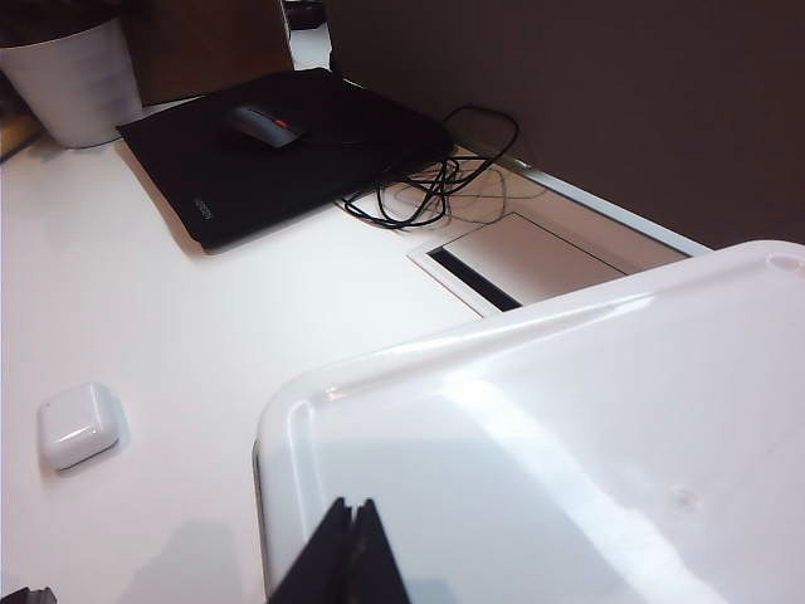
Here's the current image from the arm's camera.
How far would the fingers have to move in a straight line to touch the small white case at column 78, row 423?
(1) 32 cm (2) 49 cm
1
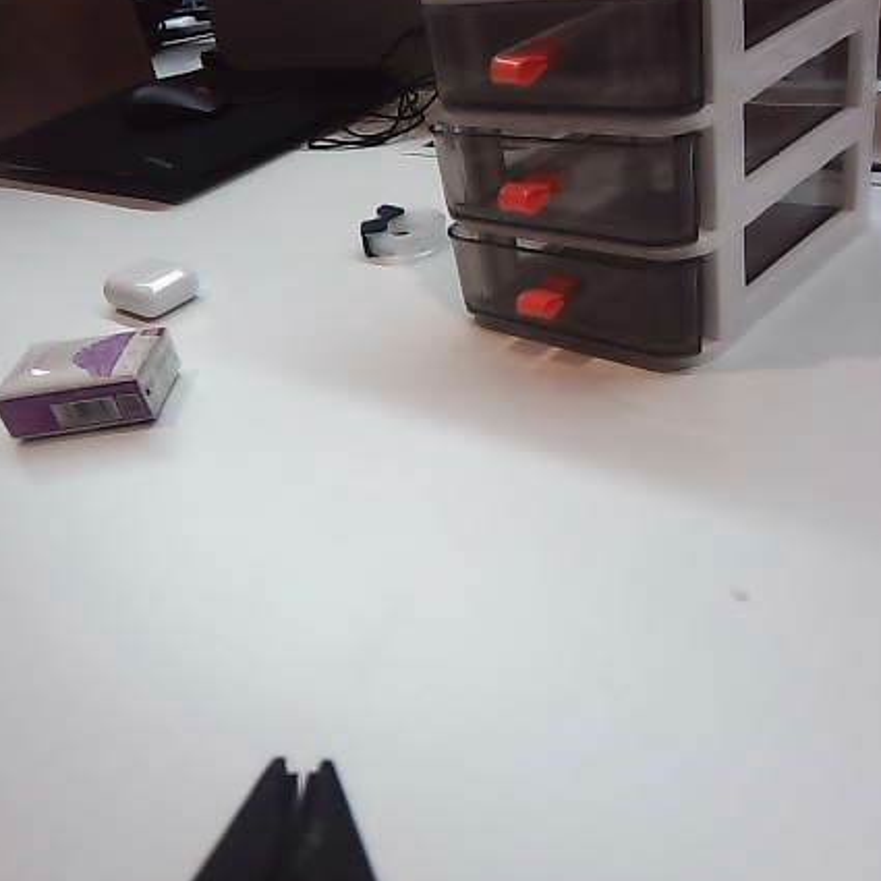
How far would the fingers have to move in a straight line to touch the drawer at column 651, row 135?
(1) 31 cm (2) 62 cm
1
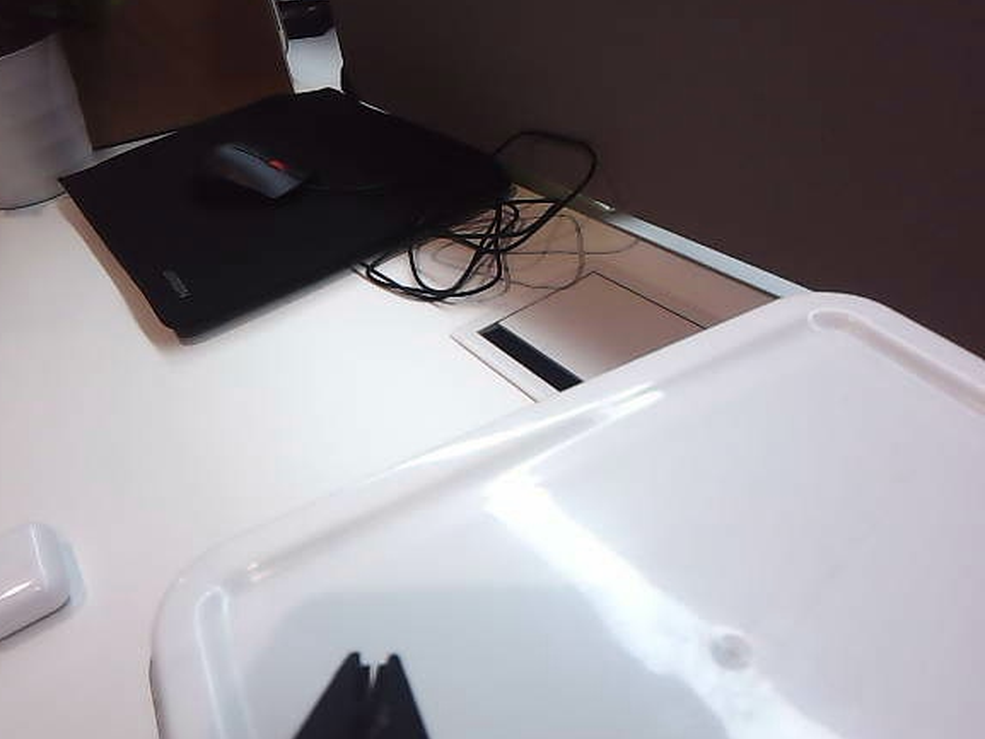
How far would the fingers have to move in a straight line to touch the small white case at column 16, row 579?
(1) 67 cm (2) 32 cm
2
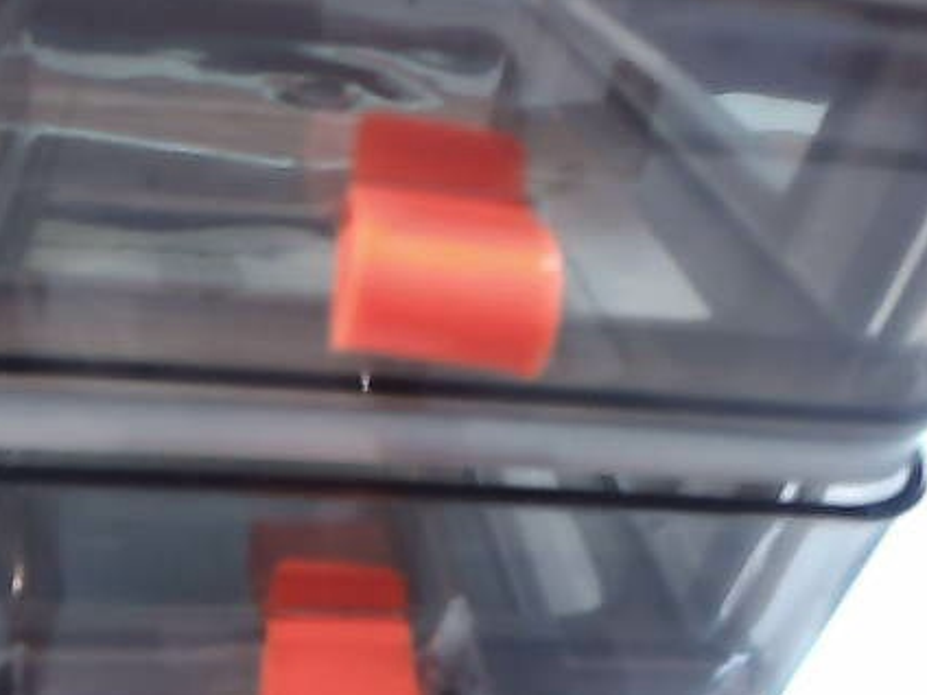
How far would the fingers have to move in a straight line to touch the drawer at column 304, row 628? Report lengths in centimetres. Roughly is fine.
2 cm
